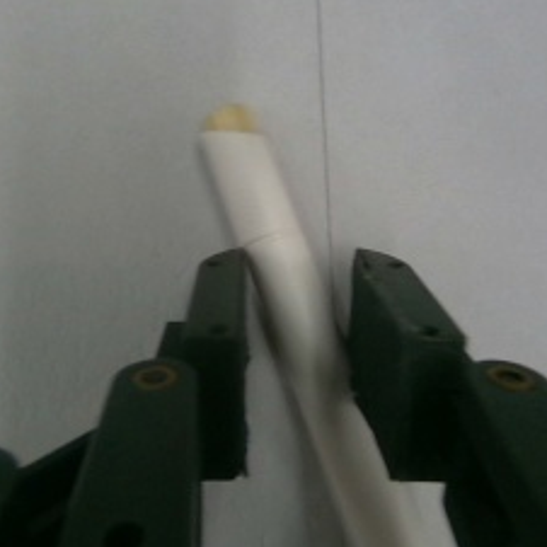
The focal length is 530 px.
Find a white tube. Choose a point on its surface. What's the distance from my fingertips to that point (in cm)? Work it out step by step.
Where the fingertips would meet: pixel (294, 296), depth ≈ 11.2 cm
White tube: pixel (376, 511), depth ≈ 8.9 cm
Forward = object depth − fingertip depth = 8.9 − 11.2 = -2.3 cm
Right of the fingertips ≈ 1.2 cm
Down from the fingertips ≈ 3.5 cm
Distance = √(forward² + right² + down²) = √((-2.3)² + 1.2² + 3.5²) = 4.4 cm
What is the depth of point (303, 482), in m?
0.108
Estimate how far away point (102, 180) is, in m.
0.115
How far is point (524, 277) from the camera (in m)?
0.112
